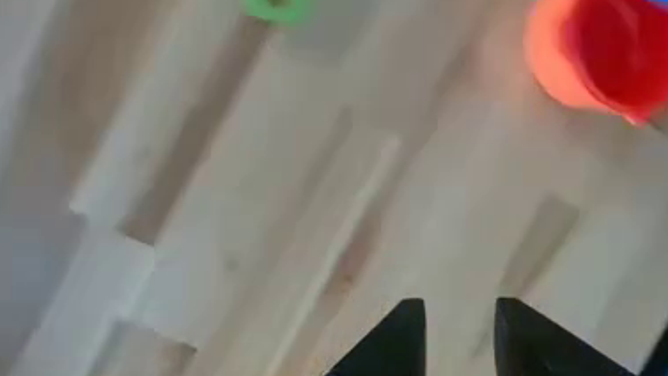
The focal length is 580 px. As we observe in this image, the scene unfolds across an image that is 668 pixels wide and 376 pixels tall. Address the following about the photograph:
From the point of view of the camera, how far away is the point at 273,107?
30.8 centimetres

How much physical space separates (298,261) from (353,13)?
0.445 ft

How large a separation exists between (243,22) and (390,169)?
10.7 centimetres

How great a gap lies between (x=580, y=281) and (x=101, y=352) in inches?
11.05

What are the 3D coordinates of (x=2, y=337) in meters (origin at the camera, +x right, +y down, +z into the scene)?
(-0.162, 0.075, 0.302)

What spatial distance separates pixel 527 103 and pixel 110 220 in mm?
235

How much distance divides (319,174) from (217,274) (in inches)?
2.98

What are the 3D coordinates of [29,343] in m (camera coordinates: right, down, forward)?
(-0.151, 0.078, 0.304)

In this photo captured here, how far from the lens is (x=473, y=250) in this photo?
33.5cm

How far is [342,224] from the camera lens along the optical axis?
32.1cm

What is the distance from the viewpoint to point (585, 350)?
0.253ft

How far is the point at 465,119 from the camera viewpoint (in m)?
0.33

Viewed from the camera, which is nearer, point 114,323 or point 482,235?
point 114,323

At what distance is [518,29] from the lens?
0.32 meters

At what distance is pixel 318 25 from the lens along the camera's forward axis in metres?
0.31

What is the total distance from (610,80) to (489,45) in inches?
2.78

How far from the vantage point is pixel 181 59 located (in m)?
0.30

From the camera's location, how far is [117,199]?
30.2 cm

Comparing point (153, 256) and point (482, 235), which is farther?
point (482, 235)

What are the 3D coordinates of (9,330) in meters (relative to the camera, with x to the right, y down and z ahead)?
(-0.159, 0.071, 0.302)

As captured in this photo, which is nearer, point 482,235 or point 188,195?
point 188,195
